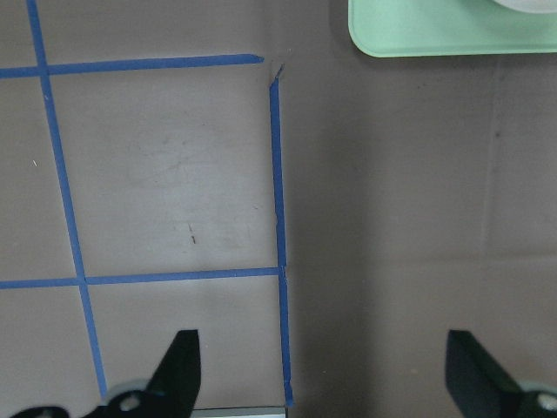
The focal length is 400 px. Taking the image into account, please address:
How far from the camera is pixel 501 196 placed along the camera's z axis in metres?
0.46

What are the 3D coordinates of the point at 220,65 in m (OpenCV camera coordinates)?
(-0.063, -0.150, 0.419)

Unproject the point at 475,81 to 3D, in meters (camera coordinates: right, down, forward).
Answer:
(0.207, -0.137, 0.428)

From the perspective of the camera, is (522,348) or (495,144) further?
(522,348)

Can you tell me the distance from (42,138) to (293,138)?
0.888ft

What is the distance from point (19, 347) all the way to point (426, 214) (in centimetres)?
51.6

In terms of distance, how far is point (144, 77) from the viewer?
1.380 ft

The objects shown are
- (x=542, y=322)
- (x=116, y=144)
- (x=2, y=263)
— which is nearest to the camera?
(x=116, y=144)

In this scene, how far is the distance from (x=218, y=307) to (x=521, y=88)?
1.373 feet

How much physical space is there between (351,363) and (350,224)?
18.4cm

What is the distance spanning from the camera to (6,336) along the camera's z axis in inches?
19.31

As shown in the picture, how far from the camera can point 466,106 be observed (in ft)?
1.42

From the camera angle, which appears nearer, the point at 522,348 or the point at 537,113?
the point at 537,113

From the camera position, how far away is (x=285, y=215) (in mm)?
460

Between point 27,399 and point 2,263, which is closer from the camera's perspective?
point 2,263

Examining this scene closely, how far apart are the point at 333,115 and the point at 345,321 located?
24.8 centimetres

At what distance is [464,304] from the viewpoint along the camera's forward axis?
1.615ft

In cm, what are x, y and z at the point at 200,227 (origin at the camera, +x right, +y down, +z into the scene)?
(-9.2, 2.0, 46.2)

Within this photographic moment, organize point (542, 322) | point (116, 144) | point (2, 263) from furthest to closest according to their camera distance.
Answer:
point (542, 322)
point (2, 263)
point (116, 144)

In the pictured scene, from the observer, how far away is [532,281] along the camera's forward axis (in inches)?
19.15

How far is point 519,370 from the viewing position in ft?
1.70

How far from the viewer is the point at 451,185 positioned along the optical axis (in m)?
0.46

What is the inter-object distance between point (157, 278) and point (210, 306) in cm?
7.2
